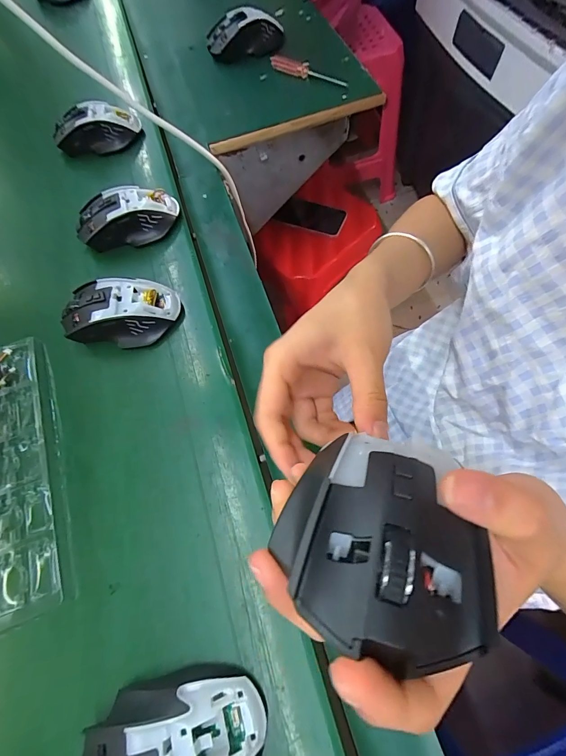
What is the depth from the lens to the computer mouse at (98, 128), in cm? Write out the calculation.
Opposite edges: (53, 135), (143, 131)
Real size parallel to the image plane ≈ 12.2 cm
Size in the image = √((143 - 53)² + (135 - 131)²) = 90 px
Focal length ≈ 350 px
Depth = focal length × real size / size in the image = 350 × 12.2 / 90 = 47.4 cm
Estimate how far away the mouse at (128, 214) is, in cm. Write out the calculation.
Opposite edges: (77, 224), (180, 211)
Real size parallel to the image plane ≈ 11.8 cm
Size in the image = √((180 - 77)² + (224 - 211)²) = 104 px
Depth = focal length × real size / size in the image = 350 × 11.8 / 104 = 39.7 cm
